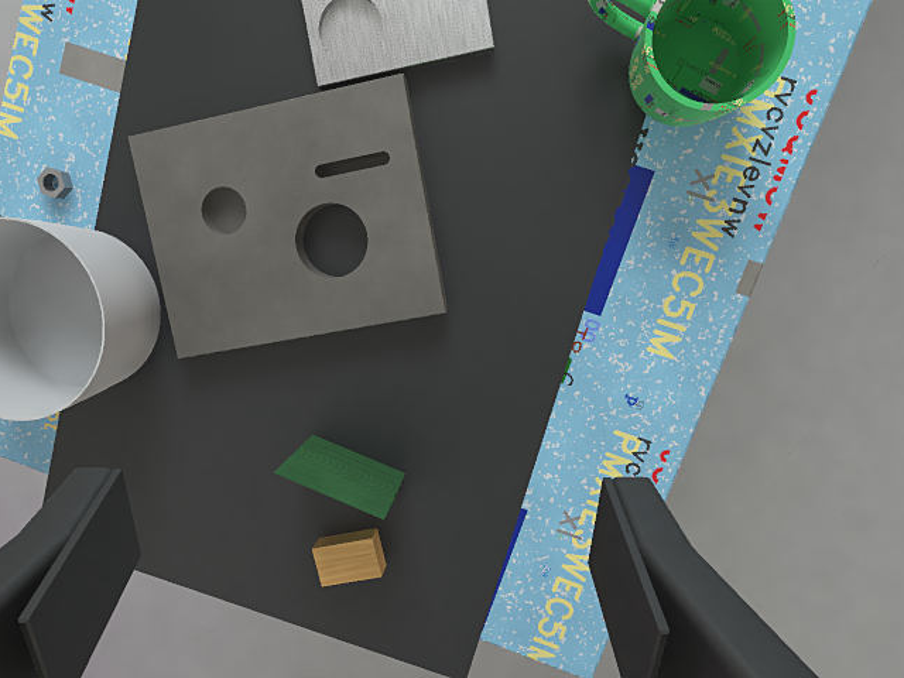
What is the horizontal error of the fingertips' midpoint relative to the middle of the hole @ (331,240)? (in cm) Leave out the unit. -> 11
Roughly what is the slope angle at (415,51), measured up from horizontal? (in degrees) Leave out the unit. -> 0
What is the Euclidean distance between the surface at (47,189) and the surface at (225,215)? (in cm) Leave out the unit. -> 13
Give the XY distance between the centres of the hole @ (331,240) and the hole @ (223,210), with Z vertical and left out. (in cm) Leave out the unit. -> 8
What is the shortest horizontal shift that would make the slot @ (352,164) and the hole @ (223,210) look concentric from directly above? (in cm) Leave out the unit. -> 9
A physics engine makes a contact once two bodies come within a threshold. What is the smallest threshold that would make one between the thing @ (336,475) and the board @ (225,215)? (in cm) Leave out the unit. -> 7
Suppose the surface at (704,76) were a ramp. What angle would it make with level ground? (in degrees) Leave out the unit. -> 0
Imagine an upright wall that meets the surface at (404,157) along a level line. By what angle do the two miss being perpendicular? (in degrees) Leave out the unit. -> 0
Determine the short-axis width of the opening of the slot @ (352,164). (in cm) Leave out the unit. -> 1
